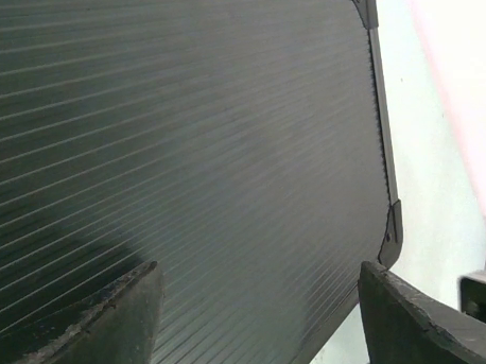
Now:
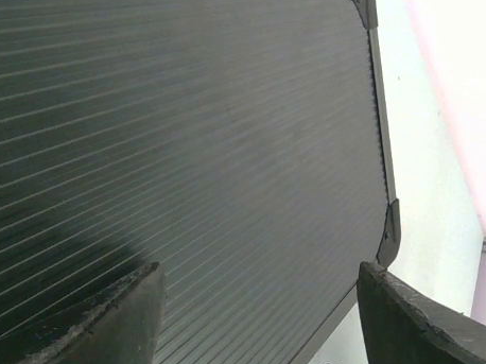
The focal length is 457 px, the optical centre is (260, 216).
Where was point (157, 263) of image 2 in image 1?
[155, 263]
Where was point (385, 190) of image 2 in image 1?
[387, 191]
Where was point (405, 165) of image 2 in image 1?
[408, 165]
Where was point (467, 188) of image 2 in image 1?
[471, 189]
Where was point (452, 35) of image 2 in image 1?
[455, 36]
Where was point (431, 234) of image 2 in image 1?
[435, 235]
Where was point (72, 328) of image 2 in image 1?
on the gripper
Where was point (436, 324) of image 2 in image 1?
on the gripper
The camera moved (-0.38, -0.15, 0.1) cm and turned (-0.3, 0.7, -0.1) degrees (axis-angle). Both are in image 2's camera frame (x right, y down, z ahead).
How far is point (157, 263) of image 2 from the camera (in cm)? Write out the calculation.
In image 1: (155, 263)
Lens distortion: small
Without the rotation = (155, 263) rotated by (0.3, -0.7, 0.1) degrees = (149, 261)
Disparity in x = 149 - 157 = -8 px, too small to triangulate
Estimated depth ~ 15.1 cm
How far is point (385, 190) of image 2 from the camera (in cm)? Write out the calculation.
In image 1: (387, 191)
Lens distortion: small
Without the rotation = (387, 191) rotated by (0.3, -0.7, 0.1) degrees = (381, 189)
Disparity in x = 381 - 385 = -4 px, too small to triangulate
Estimated depth ~ 31.5 cm
